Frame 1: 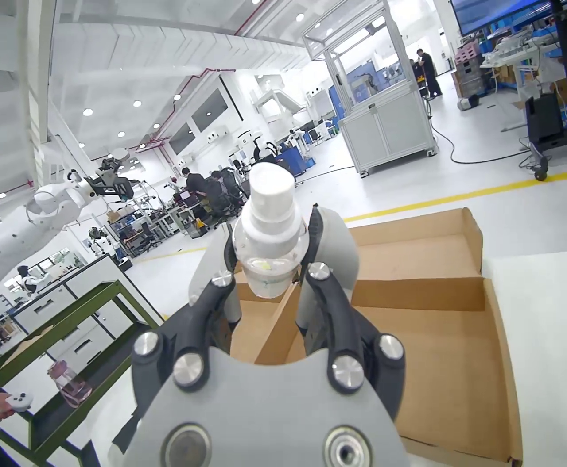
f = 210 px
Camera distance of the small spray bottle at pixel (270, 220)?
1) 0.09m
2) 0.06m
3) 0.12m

1

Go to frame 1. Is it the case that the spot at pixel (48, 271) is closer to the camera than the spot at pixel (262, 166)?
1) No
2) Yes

1

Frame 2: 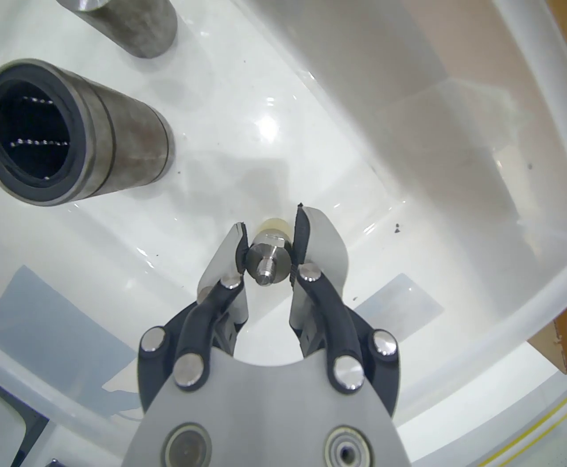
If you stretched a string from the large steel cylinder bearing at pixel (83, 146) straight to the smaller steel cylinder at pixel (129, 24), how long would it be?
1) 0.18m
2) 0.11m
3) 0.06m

3

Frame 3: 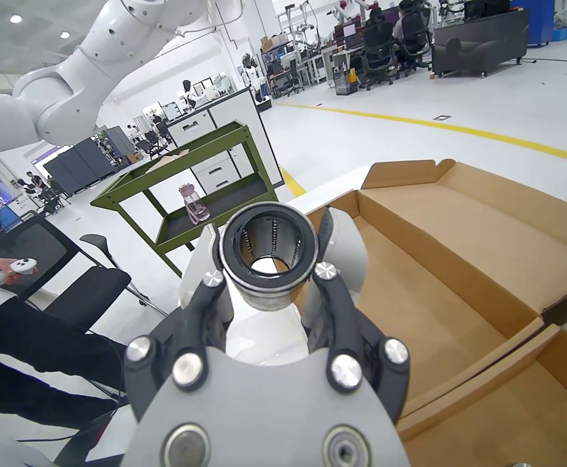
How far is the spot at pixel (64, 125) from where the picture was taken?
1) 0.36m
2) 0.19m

1

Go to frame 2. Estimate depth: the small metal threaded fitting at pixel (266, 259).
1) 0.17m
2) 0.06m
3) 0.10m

3

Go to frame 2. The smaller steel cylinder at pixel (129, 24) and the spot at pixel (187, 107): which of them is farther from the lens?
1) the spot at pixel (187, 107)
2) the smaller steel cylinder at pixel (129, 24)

1

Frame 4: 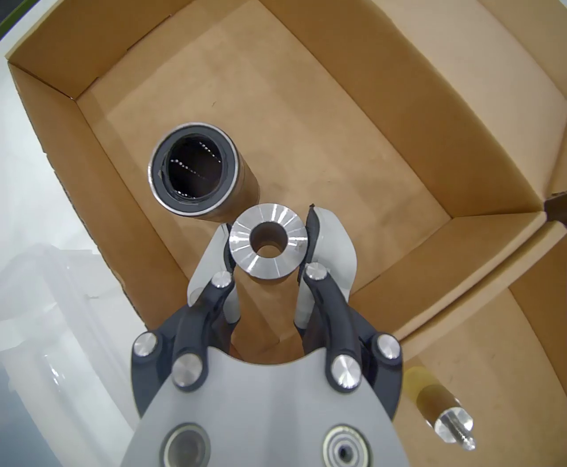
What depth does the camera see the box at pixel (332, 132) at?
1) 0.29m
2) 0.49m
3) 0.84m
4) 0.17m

4

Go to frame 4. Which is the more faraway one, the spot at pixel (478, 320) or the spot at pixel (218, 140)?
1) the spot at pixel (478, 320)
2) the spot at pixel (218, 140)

1

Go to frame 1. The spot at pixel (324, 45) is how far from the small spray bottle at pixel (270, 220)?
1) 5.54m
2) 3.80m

2

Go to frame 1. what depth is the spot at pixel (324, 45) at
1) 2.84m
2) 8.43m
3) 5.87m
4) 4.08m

1

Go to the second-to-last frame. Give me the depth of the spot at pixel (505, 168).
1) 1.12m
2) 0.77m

1

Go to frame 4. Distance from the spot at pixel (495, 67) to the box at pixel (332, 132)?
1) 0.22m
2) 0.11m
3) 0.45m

2

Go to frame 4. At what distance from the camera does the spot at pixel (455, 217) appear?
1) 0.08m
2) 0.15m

2

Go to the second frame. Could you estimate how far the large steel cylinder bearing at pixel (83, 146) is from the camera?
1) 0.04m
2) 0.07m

2

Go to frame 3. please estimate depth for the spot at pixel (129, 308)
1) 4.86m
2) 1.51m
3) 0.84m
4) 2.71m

2

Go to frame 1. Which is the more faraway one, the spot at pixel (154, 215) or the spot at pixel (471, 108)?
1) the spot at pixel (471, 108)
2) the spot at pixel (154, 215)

2

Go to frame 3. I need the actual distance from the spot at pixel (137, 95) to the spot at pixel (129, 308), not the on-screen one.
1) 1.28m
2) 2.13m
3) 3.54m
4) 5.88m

4

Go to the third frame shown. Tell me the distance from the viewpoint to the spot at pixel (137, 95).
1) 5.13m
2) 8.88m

1

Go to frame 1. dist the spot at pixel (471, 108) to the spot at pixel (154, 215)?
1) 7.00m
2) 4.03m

1

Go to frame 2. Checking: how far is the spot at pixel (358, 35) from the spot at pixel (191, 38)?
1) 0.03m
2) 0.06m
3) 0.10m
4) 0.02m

3

